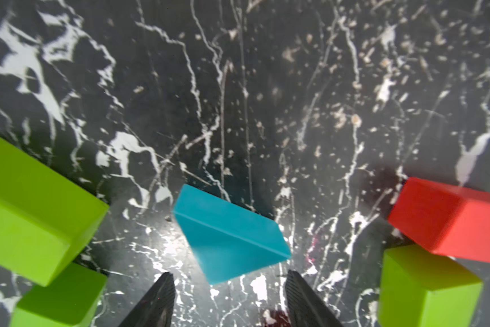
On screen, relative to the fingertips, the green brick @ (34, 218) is higher.
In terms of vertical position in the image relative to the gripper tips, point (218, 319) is further down.
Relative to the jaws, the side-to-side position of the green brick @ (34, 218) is 8 cm to the left.
